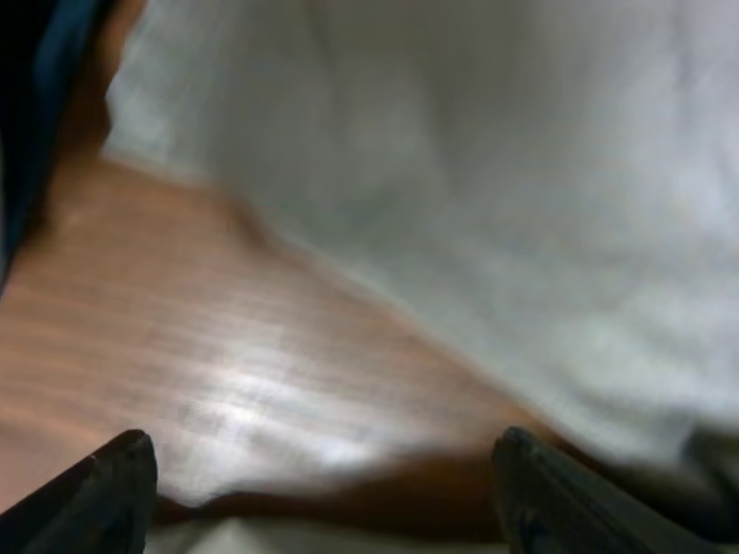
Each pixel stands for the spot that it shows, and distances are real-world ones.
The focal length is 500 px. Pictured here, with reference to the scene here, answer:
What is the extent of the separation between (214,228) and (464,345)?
89 millimetres

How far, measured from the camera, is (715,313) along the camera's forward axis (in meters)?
0.172

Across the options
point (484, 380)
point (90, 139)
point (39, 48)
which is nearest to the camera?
point (39, 48)

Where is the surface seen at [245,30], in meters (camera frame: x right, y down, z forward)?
(-0.036, -0.072, 0.142)

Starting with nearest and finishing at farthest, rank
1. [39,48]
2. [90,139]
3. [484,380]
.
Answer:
[39,48]
[90,139]
[484,380]

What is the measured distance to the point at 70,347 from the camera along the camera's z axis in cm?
15.9

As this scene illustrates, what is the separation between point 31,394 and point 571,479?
17.0 centimetres

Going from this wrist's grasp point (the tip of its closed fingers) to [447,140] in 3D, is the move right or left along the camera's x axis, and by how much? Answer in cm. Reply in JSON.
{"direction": "right", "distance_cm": 3.2}

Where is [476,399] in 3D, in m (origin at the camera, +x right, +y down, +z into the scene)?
(0.036, 0.042, 0.173)

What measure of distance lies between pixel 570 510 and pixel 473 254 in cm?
9.5

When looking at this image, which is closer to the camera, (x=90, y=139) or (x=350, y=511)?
(x=90, y=139)

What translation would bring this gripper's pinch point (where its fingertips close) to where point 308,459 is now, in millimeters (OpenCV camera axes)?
(-12, 30, 80)

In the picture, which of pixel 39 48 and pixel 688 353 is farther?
pixel 688 353

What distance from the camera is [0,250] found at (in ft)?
0.335

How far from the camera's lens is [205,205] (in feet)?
0.500

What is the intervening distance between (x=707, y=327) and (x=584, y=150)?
0.240 feet

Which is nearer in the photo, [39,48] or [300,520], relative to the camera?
[39,48]

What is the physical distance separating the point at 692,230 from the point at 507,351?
0.068 metres

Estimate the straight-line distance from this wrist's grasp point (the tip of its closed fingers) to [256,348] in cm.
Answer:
7.5

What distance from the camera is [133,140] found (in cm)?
14.6

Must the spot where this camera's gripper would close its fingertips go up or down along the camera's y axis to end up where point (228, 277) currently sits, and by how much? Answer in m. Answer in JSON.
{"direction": "up", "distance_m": 0.034}

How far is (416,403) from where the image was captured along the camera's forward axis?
0.172m

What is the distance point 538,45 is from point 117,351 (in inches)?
6.40

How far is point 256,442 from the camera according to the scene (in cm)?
17.2

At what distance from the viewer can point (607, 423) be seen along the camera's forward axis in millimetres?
178

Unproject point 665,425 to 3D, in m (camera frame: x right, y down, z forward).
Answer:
(0.101, 0.051, 0.180)

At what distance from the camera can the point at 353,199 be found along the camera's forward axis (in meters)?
0.155
